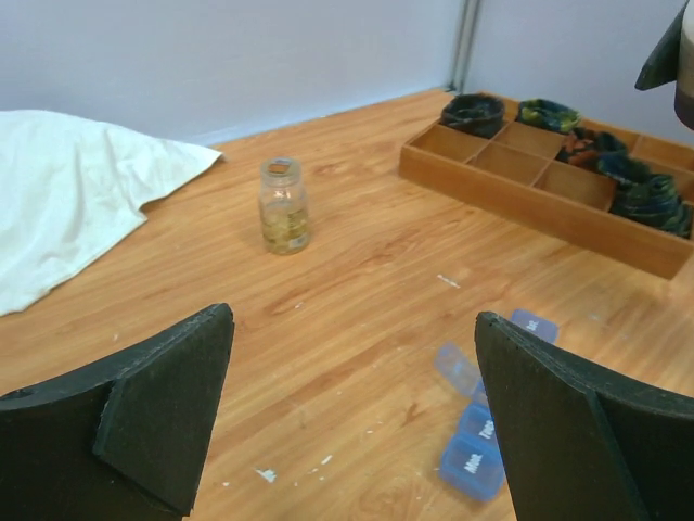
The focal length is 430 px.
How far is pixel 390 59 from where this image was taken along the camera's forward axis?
2.580ft

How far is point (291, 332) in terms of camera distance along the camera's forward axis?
0.387 meters

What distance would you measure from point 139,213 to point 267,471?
34.3 centimetres

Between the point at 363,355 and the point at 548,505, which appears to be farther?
the point at 363,355

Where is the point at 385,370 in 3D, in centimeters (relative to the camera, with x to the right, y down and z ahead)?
(2.7, 9.0, 36.1)

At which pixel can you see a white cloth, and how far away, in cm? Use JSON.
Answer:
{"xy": [65, 206], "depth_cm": 45.6}

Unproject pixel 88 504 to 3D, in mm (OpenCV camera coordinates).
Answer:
(-47, 42, 74)

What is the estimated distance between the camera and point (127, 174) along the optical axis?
50.8 centimetres

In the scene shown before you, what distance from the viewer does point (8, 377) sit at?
343 mm

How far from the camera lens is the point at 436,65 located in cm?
86.4

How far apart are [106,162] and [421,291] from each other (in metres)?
0.396

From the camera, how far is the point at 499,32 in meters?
0.792

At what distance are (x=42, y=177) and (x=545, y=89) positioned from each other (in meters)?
0.786

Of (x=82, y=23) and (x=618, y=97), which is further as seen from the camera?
(x=618, y=97)

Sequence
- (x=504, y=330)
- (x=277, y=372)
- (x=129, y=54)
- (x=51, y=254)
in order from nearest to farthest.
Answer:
1. (x=504, y=330)
2. (x=277, y=372)
3. (x=51, y=254)
4. (x=129, y=54)

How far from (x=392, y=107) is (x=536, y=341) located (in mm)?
728

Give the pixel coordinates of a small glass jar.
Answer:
(284,206)

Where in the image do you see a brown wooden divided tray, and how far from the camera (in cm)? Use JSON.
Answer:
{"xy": [542, 201], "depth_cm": 48.9}

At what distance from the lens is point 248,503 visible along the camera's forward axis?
281 millimetres

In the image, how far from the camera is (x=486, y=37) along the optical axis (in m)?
0.819
